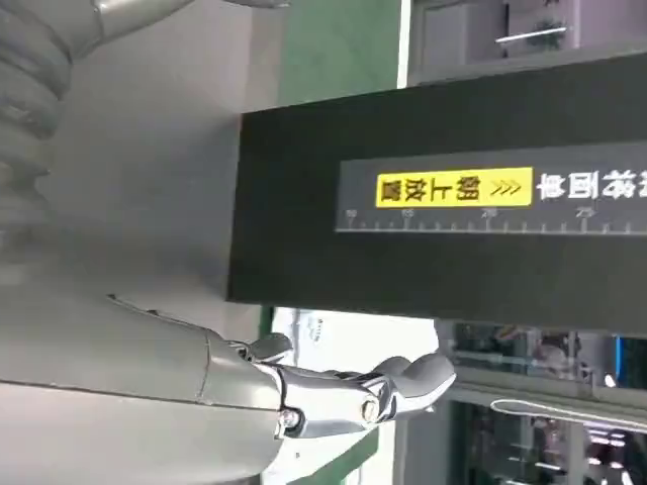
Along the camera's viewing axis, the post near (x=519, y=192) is 9 inches out.
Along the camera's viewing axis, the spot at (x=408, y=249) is 10 inches out.
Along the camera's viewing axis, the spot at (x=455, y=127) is 10 inches out.
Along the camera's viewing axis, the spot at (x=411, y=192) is 10 inches out.
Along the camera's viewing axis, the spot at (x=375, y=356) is 17 inches out.
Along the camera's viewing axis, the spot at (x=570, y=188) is 8 inches out.
